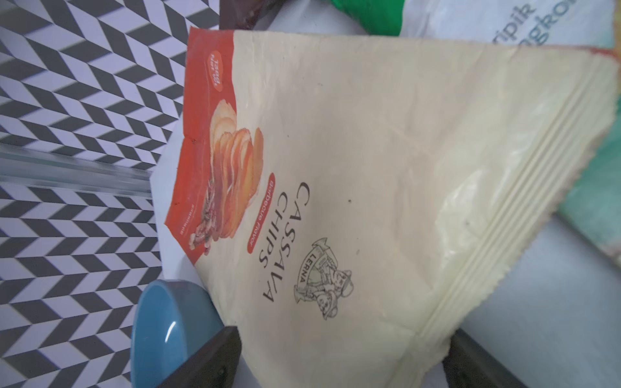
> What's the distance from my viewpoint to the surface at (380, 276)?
7.7 centimeters
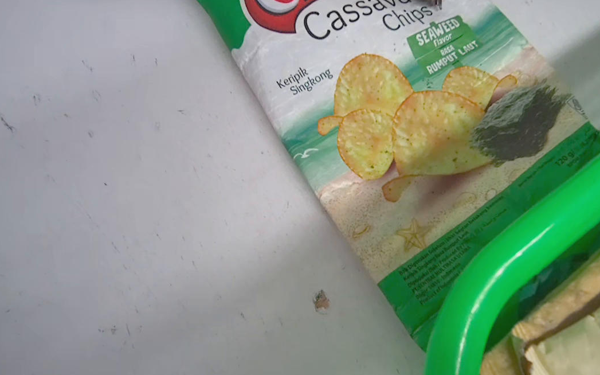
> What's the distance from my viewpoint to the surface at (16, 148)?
27.8 centimeters
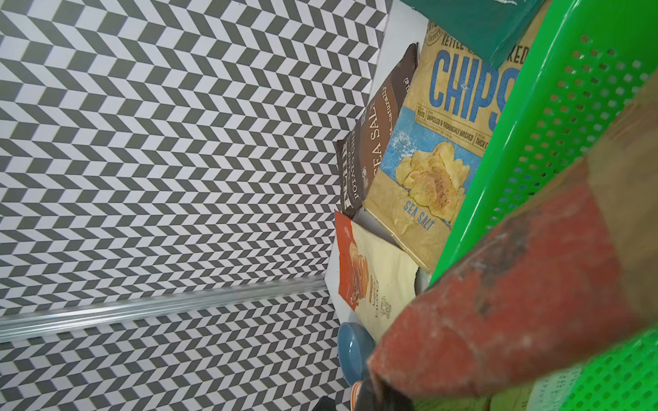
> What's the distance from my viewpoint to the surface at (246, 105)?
51.2 centimeters
